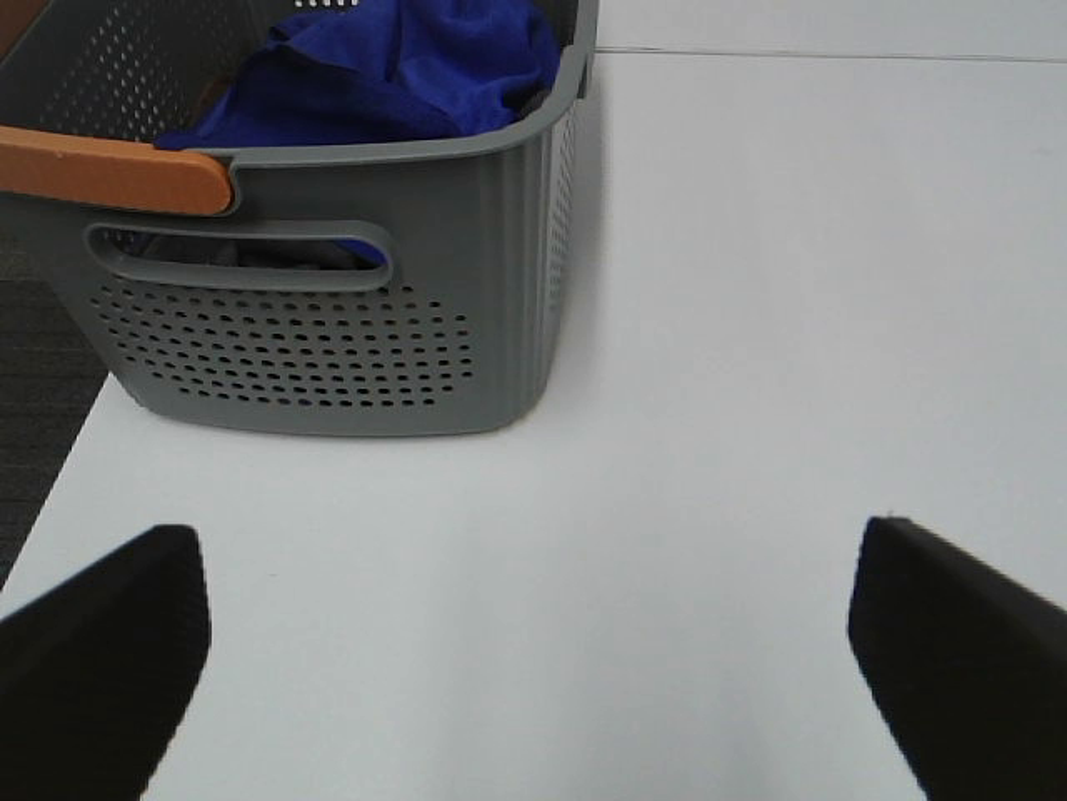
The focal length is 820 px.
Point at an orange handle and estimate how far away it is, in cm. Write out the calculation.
Pixel: (100, 166)
Endpoints: (110, 207), (118, 141)
Apparent span = sqrt((118 - 110)^2 + (207 - 141)^2) = 66 px
Actual span: about 2.5 cm
Distance from the camera = focal length * actual span / apparent span = 820 * 2.5 / 66 = 31.1 cm
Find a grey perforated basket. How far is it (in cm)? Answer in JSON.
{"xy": [335, 336], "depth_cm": 36.5}
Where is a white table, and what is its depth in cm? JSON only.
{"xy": [802, 301], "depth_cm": 50.1}
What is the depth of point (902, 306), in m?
0.50
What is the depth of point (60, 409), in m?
1.24
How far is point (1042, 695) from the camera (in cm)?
8.2
